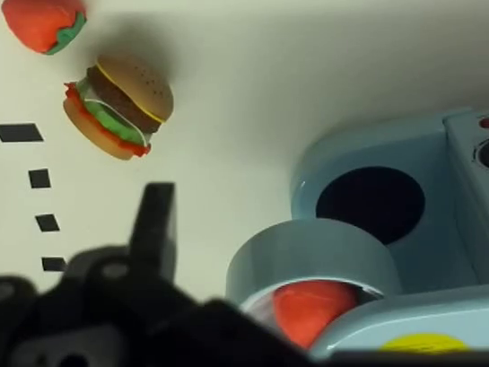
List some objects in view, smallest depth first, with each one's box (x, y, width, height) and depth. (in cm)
1. orange plastic object: [273, 280, 85, 69], 39.3 cm
2. toy hamburger: [64, 56, 109, 104], 46.3 cm

